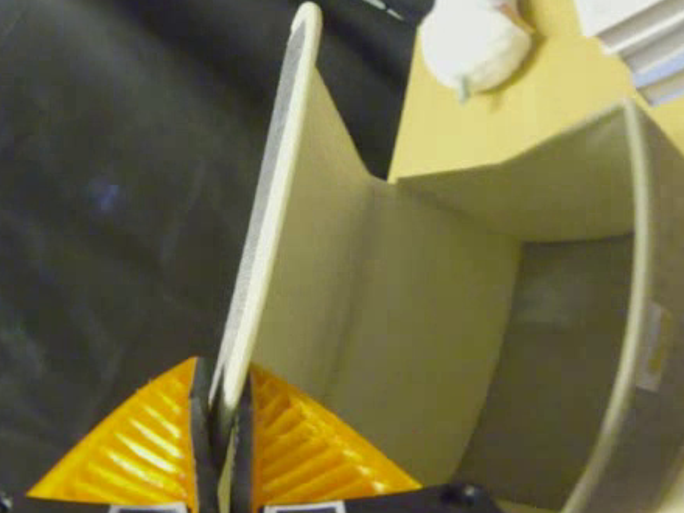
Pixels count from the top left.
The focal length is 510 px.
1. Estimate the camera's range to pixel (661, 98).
36.6 cm
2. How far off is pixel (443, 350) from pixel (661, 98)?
30.5 cm
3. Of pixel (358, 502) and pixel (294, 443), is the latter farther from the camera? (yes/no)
yes
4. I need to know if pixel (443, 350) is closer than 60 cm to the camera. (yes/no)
yes
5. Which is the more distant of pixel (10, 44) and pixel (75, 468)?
pixel (10, 44)
